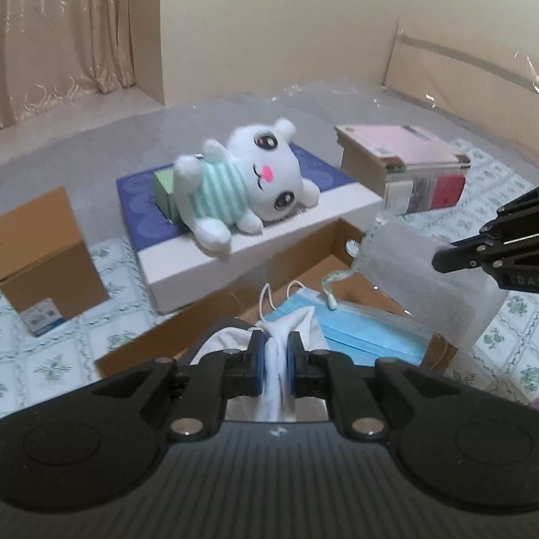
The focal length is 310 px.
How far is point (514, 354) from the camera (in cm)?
31.6
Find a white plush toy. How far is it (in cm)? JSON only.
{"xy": [244, 182], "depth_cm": 33.5}
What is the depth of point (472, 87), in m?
1.074
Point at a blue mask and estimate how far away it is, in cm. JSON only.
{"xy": [360, 328], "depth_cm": 30.9}
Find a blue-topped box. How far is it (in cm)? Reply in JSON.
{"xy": [244, 257], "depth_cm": 36.2}
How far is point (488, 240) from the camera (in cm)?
18.8
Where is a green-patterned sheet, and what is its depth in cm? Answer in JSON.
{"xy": [535, 323], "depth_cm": 35.1}
